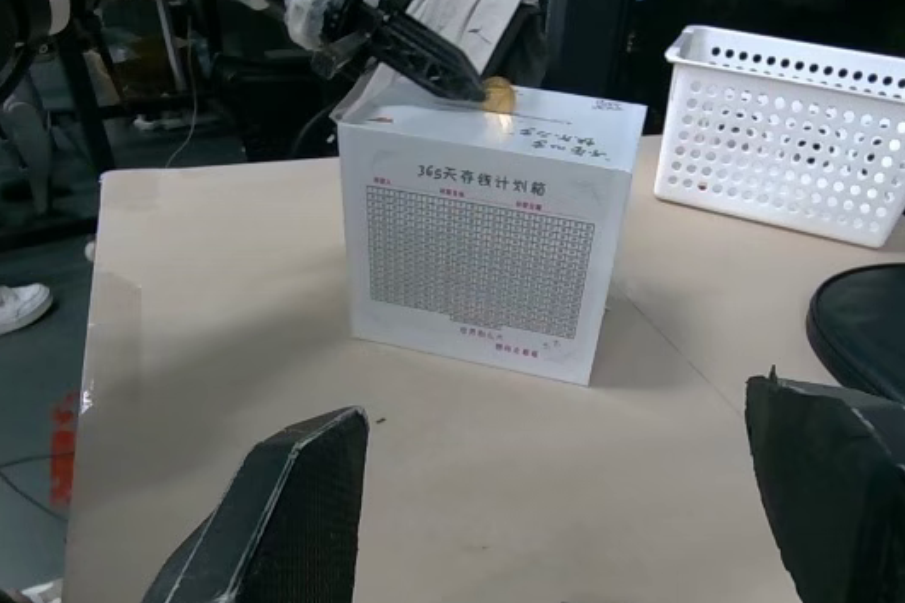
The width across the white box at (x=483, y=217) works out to 0.164 m.
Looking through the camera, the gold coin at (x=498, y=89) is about 0.429 m away.
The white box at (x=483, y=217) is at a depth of 0.378 m.
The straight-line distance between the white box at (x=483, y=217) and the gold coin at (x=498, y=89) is 0.107 m.
